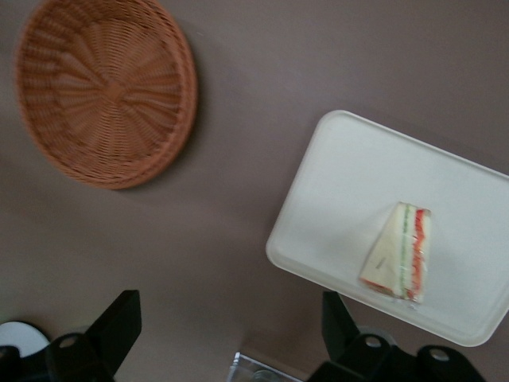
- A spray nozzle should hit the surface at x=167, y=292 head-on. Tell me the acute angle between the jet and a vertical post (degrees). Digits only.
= 0
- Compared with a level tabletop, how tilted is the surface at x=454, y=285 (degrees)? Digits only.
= 0
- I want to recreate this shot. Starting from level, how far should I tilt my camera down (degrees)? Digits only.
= 77
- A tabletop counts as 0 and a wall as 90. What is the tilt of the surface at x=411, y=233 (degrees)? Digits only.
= 49
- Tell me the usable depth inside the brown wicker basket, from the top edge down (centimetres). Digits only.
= 4.7
